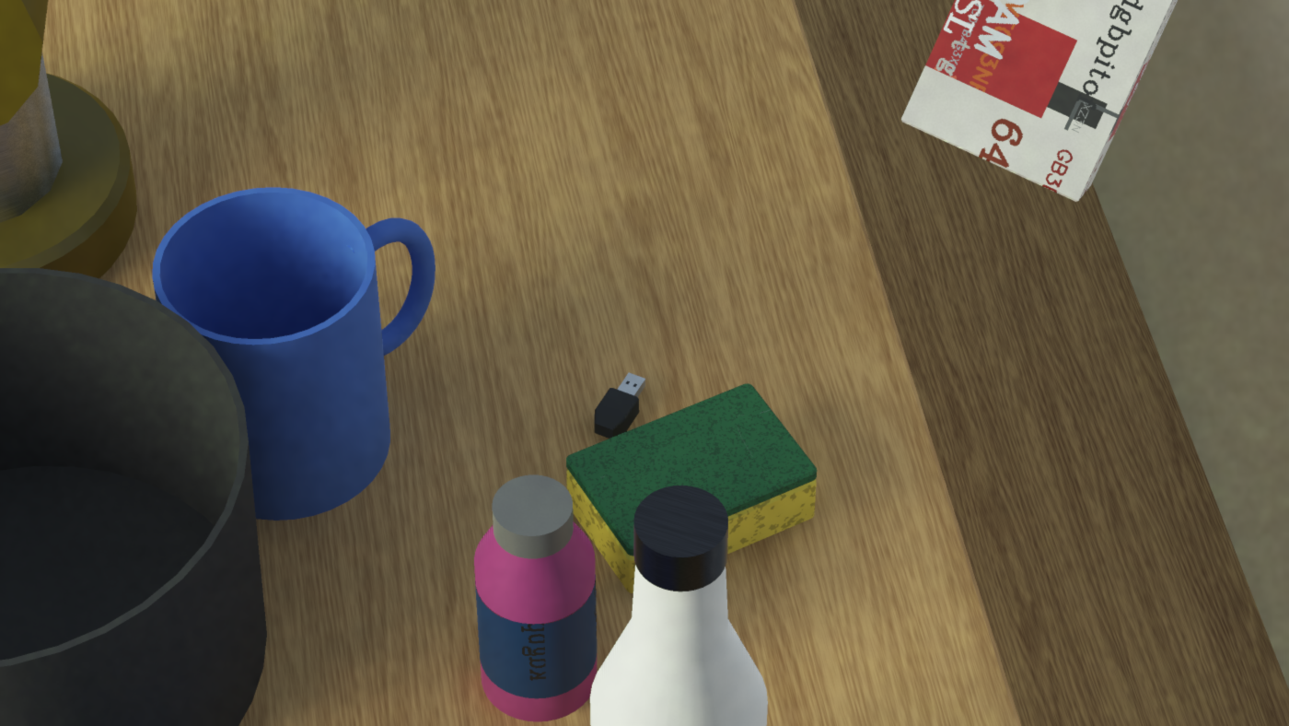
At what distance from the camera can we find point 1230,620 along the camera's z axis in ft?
6.745

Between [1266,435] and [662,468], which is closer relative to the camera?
[662,468]

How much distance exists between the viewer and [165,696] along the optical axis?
1175mm

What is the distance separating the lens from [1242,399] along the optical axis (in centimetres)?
203.9

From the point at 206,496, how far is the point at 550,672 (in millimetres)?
173

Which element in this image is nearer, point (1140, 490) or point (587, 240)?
point (587, 240)

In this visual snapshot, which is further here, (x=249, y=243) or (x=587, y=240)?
(x=587, y=240)

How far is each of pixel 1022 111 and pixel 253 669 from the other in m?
0.393

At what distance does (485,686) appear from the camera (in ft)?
4.090

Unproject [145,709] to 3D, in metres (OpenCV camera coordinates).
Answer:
(-0.184, 0.127, 1.171)

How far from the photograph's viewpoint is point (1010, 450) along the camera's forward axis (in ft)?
7.075

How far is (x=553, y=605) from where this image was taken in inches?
46.90

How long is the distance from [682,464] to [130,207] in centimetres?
29.4

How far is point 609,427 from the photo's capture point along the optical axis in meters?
1.336

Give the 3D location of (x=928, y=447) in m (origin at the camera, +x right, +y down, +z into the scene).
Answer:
(0.119, 0.035, 1.340)

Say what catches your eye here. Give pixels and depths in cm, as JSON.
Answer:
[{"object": "plug", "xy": [619, 407], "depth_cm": 134.1}, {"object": "sponge", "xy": [697, 453], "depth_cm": 129.6}]

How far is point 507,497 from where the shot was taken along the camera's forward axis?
3.888 feet

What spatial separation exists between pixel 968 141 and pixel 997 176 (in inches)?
39.87
